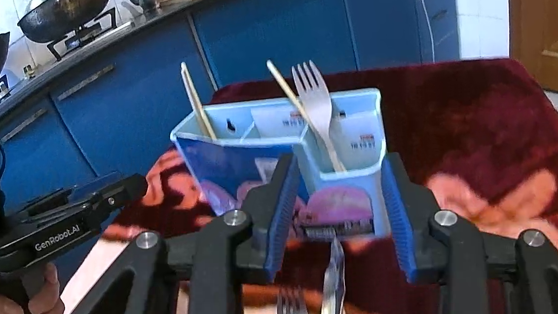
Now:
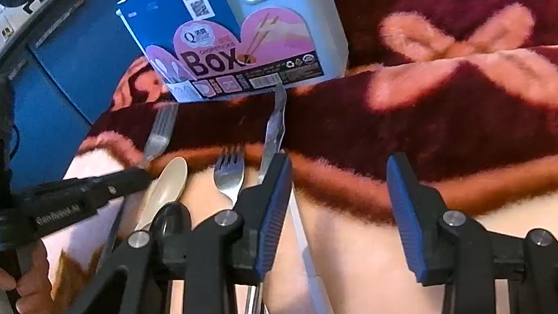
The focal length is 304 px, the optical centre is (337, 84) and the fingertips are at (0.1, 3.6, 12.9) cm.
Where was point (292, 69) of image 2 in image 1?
[348, 228]
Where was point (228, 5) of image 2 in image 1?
[302, 179]
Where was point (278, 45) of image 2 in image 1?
[341, 212]
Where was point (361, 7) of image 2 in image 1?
[407, 158]
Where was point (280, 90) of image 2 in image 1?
[336, 245]
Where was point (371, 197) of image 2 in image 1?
out of view
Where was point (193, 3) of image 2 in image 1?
[266, 167]
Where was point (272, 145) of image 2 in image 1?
[331, 298]
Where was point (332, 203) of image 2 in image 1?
out of view
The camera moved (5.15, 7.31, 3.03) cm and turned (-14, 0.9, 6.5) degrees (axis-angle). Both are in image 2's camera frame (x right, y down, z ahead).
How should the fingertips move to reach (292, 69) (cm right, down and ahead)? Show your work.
Same point in image 1: (348, 228)
Lens distortion: too large to triangulate
Depth by eye ~ 23.4 cm
Right of the camera = (x - centre x) * depth / focal length = (292 - 337) * 23.4 / 304 = -3.5 cm
Down from the camera = (y - centre y) * depth / focal length = (69 - 84) * 23.4 / 304 = -1.2 cm
From the fingertips = (right, down, depth) - fingertips = (-3.5, -1.2, 23.4) - (0.1, 3.6, 12.9) = (-3.6, -4.8, 10.5) cm
Between the fingers? no
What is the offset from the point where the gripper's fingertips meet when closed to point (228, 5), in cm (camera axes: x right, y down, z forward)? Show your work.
Same point in image 1: (302, 179)
Lens distortion: too large to triangulate
Depth by eye ~ 19.5 cm
Right of the camera ~ -7.6 cm
Down from the camera ~ -5.4 cm
From the fingertips = (right, down, depth) - fingertips = (-7.6, -5.4, 19.5) - (0.1, 3.6, 12.9) = (-7.7, -9.0, 6.6) cm
Between the fingers? no
